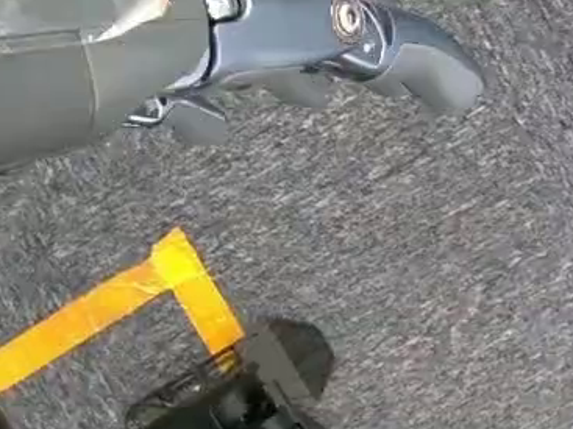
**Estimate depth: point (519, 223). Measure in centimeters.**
55cm

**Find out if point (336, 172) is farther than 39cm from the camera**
yes

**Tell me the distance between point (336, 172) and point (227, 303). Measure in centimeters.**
15cm

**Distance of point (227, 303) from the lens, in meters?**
0.57m

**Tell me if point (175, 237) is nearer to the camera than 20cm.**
no

